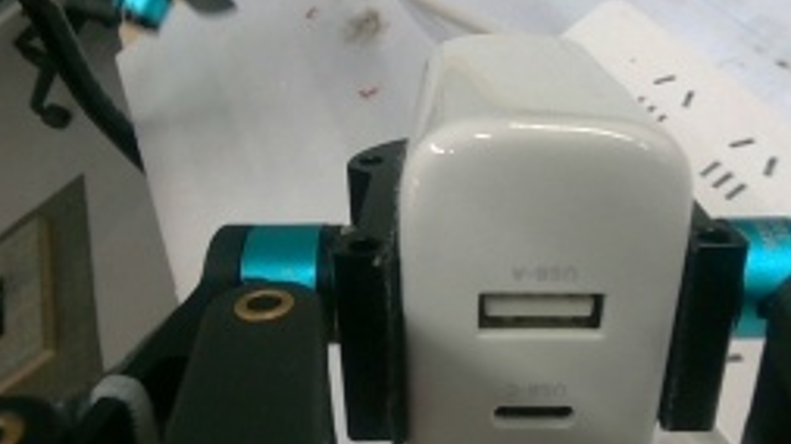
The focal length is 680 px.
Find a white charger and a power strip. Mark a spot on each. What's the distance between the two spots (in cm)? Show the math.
White charger: at (545, 176), depth ≈ 7.6 cm
Power strip: at (767, 173), depth ≈ 22.6 cm
Gap across the image ≈ 9.5 cm
Depth gap = 22.6 - 7.6 = 15.0 cm
Distance = √(gap across the image² + depth gap²) = √(9.5² + 15.0²) = 17.8 cm
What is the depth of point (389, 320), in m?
0.085
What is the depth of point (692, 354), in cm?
9.0
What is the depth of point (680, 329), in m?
0.089
